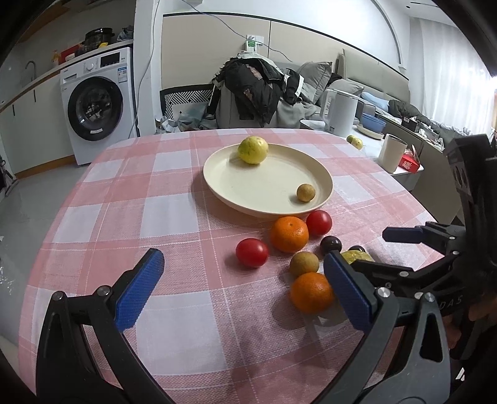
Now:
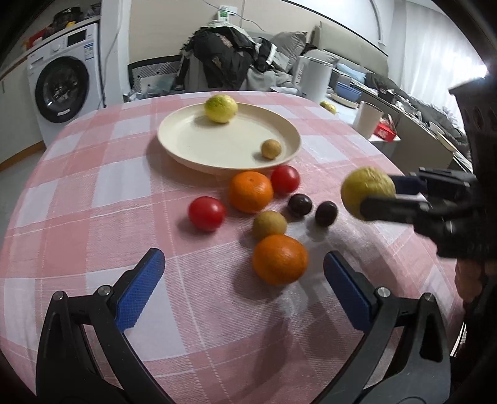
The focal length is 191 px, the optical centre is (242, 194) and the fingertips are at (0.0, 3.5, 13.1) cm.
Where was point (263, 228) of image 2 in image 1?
[299, 266]
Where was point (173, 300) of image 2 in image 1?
[220, 324]
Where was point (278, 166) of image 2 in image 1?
[313, 210]
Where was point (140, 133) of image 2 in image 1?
[182, 169]
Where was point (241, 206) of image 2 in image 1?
[282, 247]
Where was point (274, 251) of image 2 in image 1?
[308, 285]
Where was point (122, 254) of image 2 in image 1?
[172, 283]
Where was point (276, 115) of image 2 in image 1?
[309, 157]
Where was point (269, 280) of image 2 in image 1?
[303, 309]
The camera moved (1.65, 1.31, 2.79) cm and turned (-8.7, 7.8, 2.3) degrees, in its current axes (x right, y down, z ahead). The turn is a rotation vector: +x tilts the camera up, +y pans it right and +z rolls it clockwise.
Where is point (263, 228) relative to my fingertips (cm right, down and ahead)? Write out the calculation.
Match in image 1: (299, 266)
Lens distortion: too large to triangulate
Estimated depth ≈ 14.8 cm
Right of the camera = (x - centre x) * depth / focal length = (263 - 242) * 14.8 / 191 = 1.6 cm
Down from the camera = (y - centre y) * depth / focal length = (228 - 194) * 14.8 / 191 = 2.6 cm
From the fingertips = (right, down, depth) - fingertips = (1.6, 2.6, 14.8) - (0.0, 3.5, 13.1) = (1.6, -0.9, 1.7) cm
Is that point where the fingertips would close? no
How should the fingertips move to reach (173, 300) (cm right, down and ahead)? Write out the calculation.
Match in image 1: (220, 324)
Lens distortion: too large to triangulate
Estimated depth ≈ 11.8 cm
Right of the camera ≈ -5.1 cm
Down from the camera ≈ 7.8 cm
From the fingertips = (right, down, depth) - fingertips = (-5.1, 7.8, 11.8) - (0.0, 3.5, 13.1) = (-5.1, 4.3, -1.3) cm
Is that point where the fingertips would close? no
